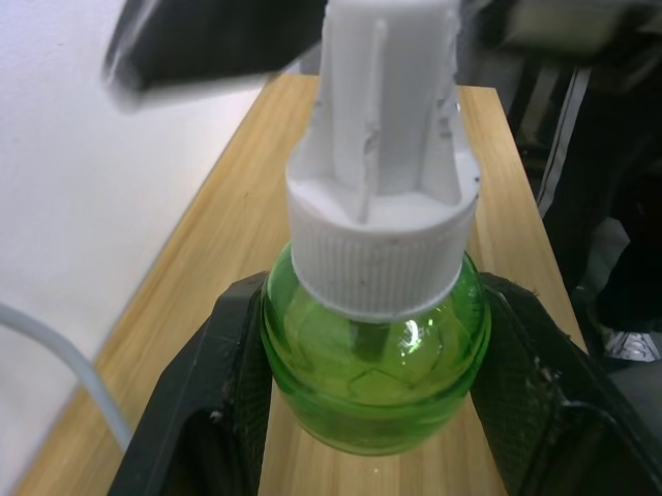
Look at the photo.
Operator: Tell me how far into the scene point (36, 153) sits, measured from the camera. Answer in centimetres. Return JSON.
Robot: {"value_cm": 19}
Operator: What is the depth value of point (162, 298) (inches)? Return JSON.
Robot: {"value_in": 10}
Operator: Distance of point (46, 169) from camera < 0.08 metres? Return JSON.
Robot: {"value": false}
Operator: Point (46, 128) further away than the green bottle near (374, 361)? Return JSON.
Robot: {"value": true}
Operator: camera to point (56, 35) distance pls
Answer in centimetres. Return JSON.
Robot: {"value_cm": 20}
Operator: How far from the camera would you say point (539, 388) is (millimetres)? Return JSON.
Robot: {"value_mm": 60}
